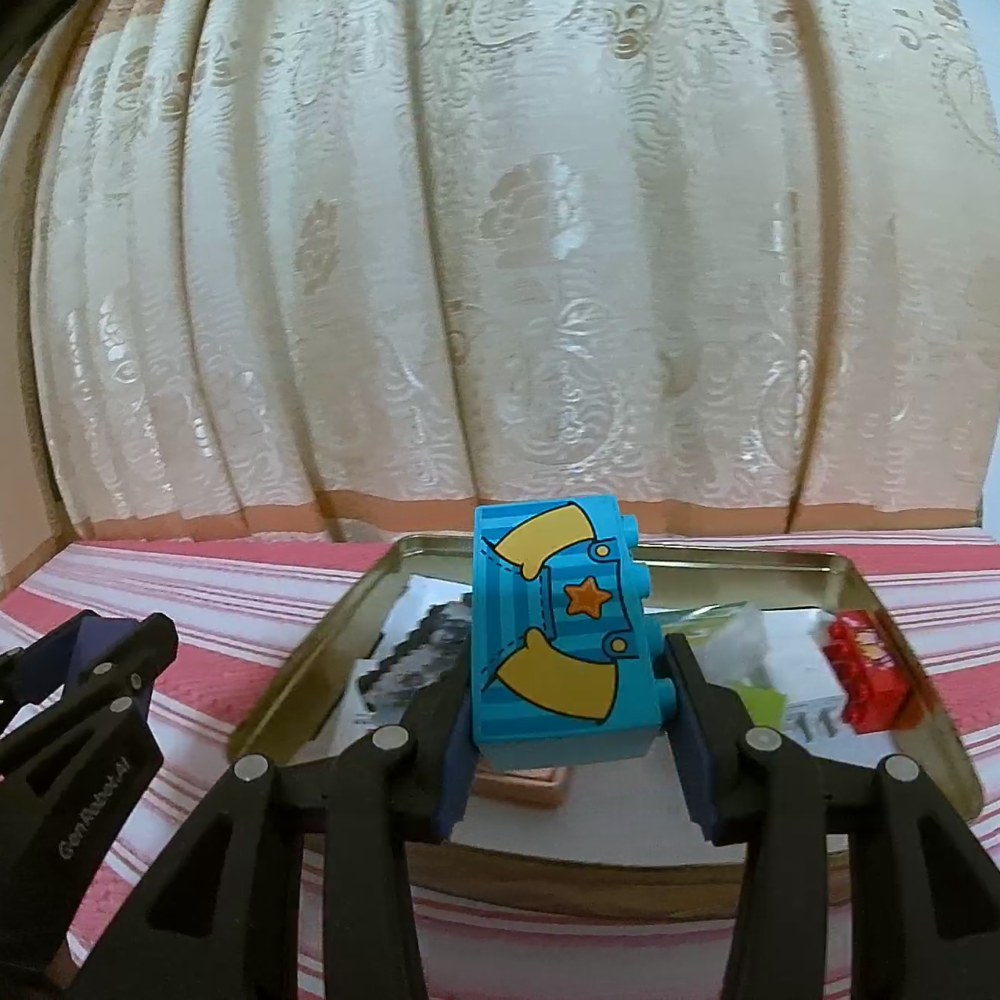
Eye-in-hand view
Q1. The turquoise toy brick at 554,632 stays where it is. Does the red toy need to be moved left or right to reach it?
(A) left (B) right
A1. A

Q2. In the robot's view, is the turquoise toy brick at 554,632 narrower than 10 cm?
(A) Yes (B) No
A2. A

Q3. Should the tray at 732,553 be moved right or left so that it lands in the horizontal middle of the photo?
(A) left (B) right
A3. A

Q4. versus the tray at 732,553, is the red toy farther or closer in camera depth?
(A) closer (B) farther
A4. A

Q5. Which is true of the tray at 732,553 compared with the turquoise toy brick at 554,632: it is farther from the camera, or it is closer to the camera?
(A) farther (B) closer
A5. A

